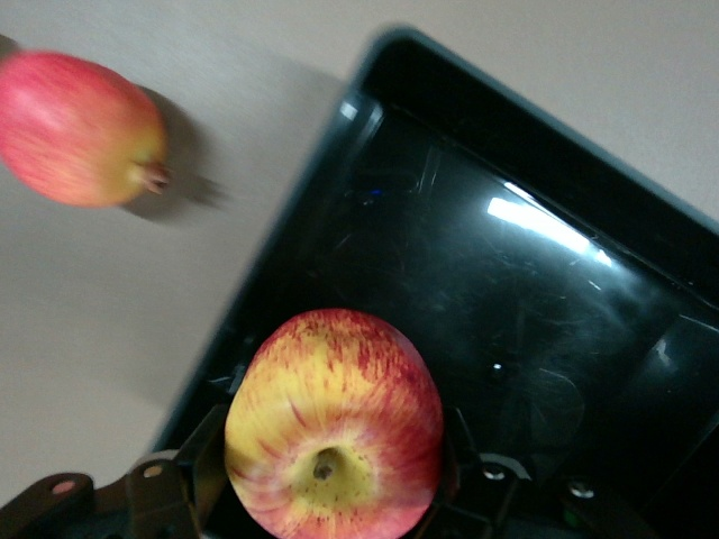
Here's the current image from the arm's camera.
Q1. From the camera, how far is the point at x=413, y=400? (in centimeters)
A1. 13.2 cm

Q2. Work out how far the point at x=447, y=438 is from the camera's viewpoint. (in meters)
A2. 0.136 m

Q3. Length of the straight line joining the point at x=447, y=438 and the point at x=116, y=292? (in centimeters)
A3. 24.9 cm

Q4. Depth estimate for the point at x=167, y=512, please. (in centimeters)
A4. 9.0 cm

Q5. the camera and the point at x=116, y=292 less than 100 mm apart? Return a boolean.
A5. false

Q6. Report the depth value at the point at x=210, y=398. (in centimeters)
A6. 23.2 cm

